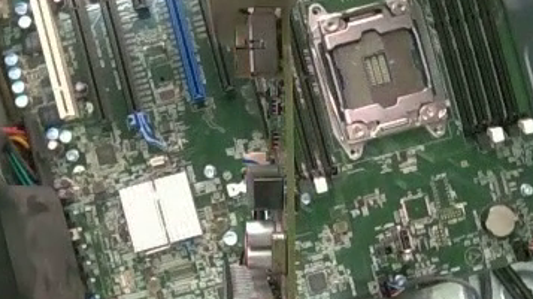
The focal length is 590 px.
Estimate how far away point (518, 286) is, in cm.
38.7
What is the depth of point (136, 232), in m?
0.367
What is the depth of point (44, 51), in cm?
37.5
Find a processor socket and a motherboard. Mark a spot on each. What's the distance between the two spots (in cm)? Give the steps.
Processor socket: at (373, 56), depth ≈ 37.6 cm
Motherboard: at (142, 114), depth ≈ 36.4 cm
Offset in the image plane ≈ 15.1 cm
Depth offset = 37.6 − 36.4 = 1.2 cm
Total distance = √(offset in the image plane² + depth offset²) = √(15.1² + 1.2²) = 15.1 cm
